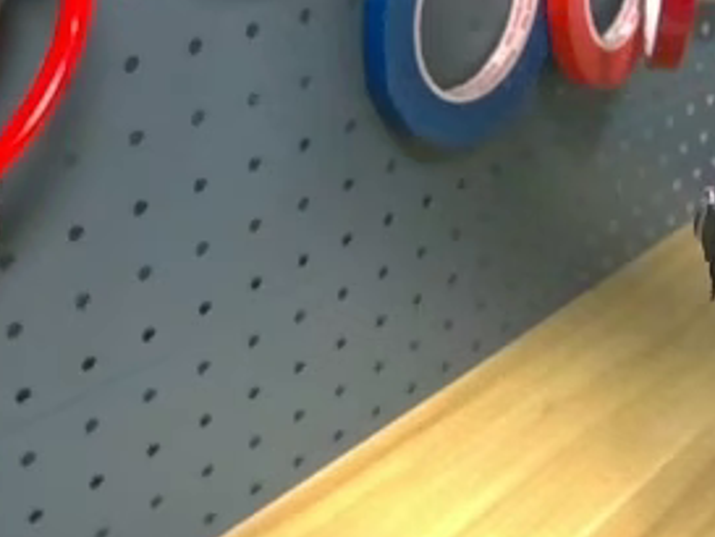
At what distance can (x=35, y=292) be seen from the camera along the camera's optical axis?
1.008 ft

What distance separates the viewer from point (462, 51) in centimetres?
41.7

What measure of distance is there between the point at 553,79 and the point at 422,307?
12.1cm

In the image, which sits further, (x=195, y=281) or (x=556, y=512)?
(x=556, y=512)

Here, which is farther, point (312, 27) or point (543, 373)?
point (543, 373)

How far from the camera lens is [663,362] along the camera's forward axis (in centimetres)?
54.2

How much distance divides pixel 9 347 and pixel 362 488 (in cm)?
19.5

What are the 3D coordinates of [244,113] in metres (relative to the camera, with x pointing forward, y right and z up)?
(0.341, -0.038, 0.052)

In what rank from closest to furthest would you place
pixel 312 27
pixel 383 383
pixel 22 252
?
pixel 22 252
pixel 312 27
pixel 383 383

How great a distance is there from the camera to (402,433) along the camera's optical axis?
0.49m

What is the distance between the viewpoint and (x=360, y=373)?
455 millimetres

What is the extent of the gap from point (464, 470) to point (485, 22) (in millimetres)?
194

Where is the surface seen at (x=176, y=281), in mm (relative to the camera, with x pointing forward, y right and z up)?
(351, -62, -4)

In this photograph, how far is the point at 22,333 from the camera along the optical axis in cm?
31.1

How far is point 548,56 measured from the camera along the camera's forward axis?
468 mm

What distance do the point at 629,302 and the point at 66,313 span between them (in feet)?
1.16

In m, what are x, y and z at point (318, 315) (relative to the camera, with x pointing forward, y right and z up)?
(0.417, -0.017, -0.018)

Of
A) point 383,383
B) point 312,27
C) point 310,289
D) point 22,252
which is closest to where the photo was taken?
point 22,252

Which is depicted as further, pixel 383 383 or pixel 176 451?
pixel 383 383

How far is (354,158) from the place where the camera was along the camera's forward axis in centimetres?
39.4

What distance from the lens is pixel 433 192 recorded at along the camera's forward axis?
44.3 cm

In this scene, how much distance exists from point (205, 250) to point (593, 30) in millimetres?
204

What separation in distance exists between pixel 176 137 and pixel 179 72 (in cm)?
2.2
